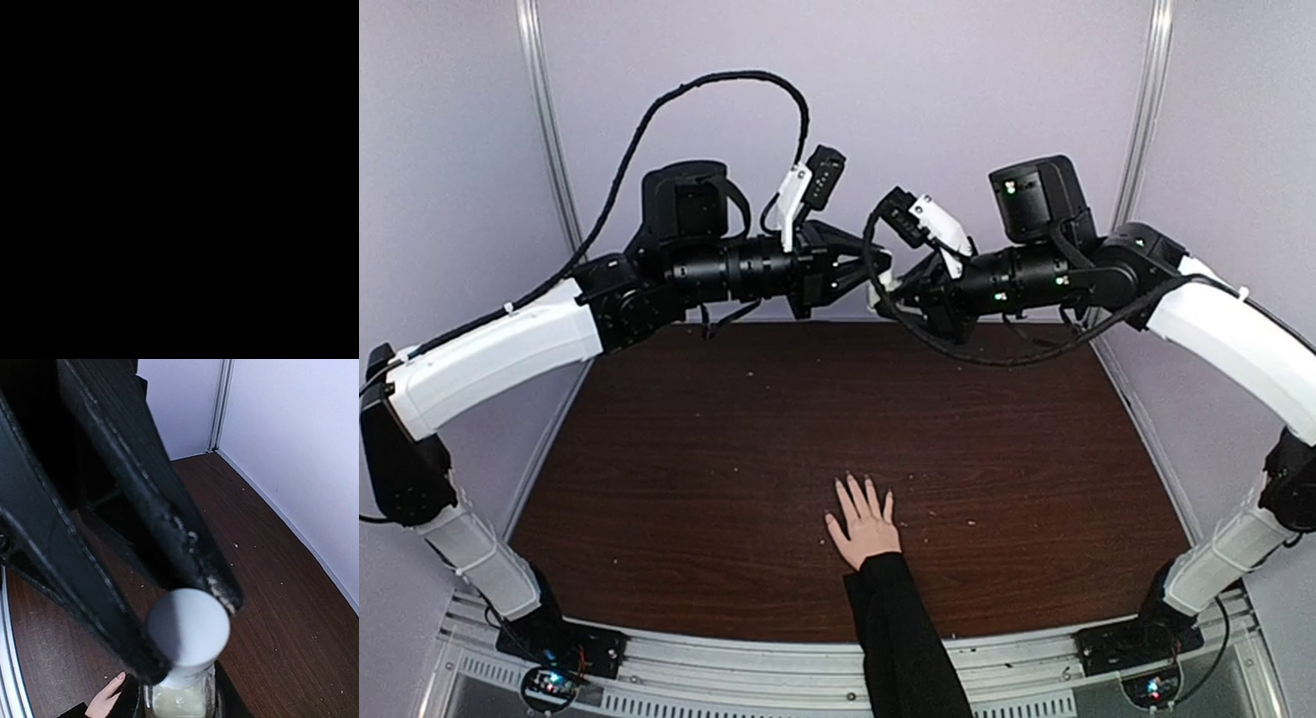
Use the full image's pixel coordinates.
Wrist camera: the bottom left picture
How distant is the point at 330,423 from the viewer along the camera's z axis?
1.498ft

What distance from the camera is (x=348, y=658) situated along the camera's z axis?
1.388ft

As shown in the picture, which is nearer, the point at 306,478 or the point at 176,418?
the point at 306,478

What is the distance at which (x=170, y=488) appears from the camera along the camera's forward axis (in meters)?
0.048

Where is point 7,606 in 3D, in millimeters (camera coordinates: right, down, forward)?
(-359, 142, 433)

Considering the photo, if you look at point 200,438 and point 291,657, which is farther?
point 200,438

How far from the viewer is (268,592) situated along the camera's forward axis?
0.515 m

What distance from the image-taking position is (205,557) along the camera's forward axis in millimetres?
47

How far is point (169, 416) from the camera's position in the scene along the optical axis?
2.334ft

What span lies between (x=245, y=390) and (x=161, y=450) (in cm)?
75.0

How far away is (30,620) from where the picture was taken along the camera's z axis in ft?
1.397

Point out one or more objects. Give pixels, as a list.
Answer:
- small clear bottle [184, 702]

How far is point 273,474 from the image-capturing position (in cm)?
67.6

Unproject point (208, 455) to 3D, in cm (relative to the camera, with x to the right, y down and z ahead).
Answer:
(9.7, -27.8, 81.4)

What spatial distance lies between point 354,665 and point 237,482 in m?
0.584

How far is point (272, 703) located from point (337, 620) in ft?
0.799

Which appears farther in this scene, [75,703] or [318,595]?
[318,595]

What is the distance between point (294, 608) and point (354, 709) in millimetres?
271
